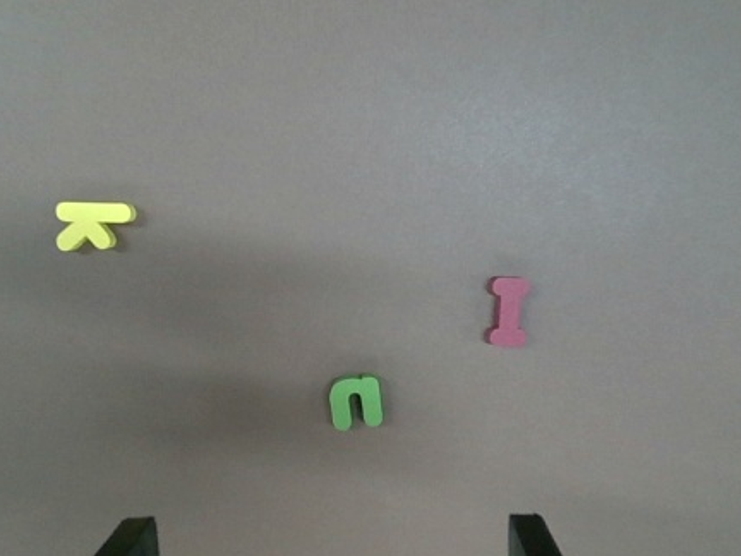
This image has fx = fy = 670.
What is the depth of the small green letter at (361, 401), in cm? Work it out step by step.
Physical span: about 2.4 cm
Edge pixels: (329, 405), (381, 400)
Apparent span = sqrt((381 - 329)^2 + (405 - 400)^2) = 52 px
Depth = focal length * physical span / apparent span = 670 * 2.4 / 52 = 30.9 cm
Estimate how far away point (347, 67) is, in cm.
29.4
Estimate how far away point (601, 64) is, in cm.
29.5
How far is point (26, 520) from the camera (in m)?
0.319
